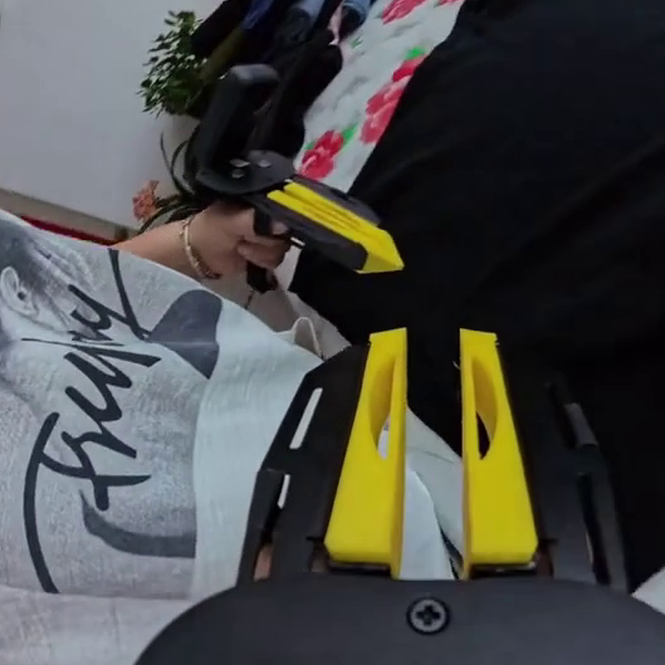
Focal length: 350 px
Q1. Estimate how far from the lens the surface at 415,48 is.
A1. I'd say 40.2 centimetres.

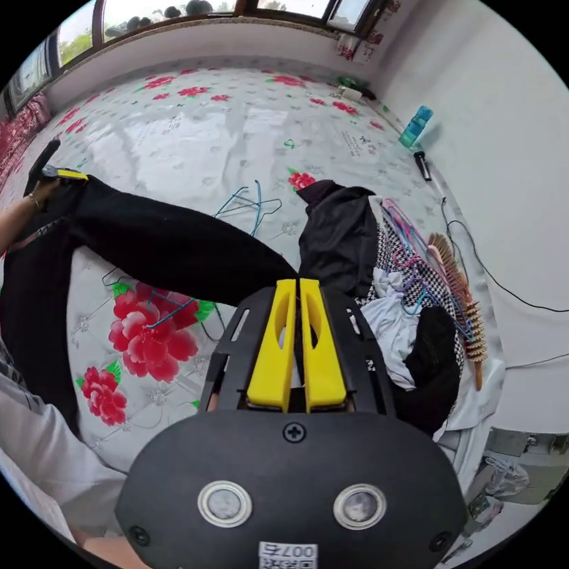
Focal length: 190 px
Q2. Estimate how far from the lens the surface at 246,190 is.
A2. I'd say 39.3 centimetres.

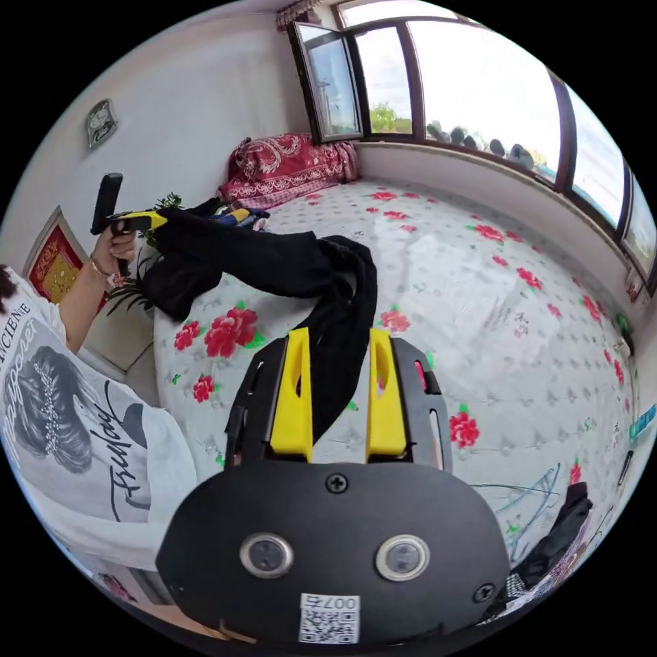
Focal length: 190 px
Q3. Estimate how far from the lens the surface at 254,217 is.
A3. I'd say 71.7 centimetres.

